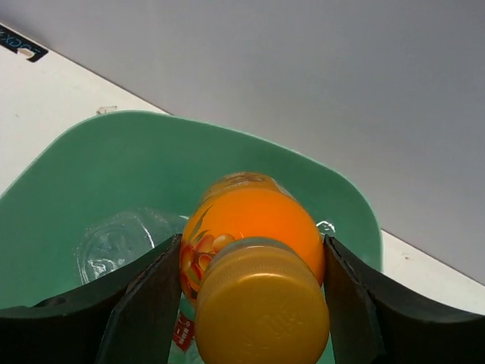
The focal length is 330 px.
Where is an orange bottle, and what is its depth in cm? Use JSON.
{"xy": [253, 257], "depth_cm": 9.5}
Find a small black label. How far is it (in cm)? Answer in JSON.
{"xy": [13, 41], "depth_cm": 53.9}
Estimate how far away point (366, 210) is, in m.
0.203
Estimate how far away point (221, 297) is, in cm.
8.7
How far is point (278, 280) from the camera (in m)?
0.088
